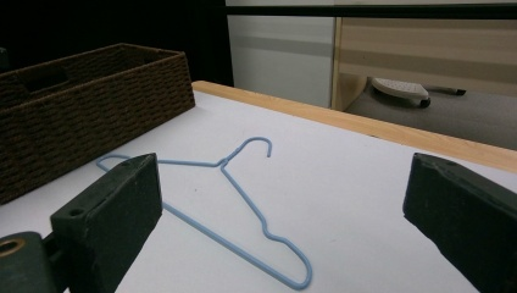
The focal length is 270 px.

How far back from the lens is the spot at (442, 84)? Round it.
122 centimetres.
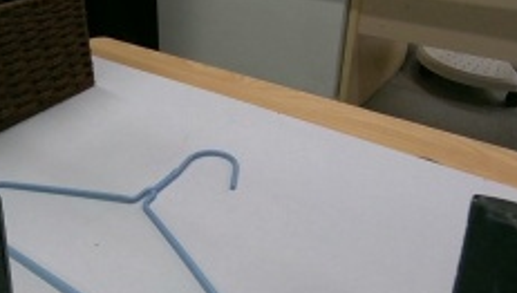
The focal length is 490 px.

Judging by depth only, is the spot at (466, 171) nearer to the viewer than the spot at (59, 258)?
No.
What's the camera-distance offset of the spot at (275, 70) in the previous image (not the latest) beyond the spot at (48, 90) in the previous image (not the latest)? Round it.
110 centimetres.
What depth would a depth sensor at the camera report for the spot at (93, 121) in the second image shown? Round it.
50 centimetres.
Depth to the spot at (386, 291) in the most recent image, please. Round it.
32 centimetres.
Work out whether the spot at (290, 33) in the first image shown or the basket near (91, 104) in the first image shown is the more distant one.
The spot at (290, 33) in the first image shown.
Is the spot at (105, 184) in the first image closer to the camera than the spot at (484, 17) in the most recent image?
Yes.
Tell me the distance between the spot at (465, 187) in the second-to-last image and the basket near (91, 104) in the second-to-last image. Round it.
49 centimetres.
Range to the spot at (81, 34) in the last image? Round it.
54 centimetres.
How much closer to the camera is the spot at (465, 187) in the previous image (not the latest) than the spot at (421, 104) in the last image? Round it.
174 centimetres.
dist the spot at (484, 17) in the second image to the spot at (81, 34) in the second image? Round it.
114 centimetres.
